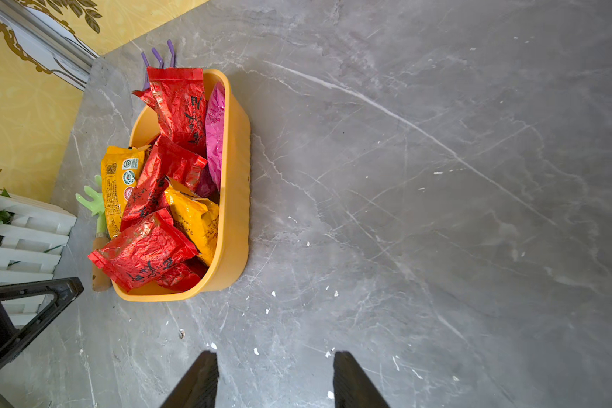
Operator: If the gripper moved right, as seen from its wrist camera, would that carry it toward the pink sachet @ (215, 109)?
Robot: no
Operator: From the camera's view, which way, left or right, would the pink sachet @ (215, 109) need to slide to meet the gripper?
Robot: right
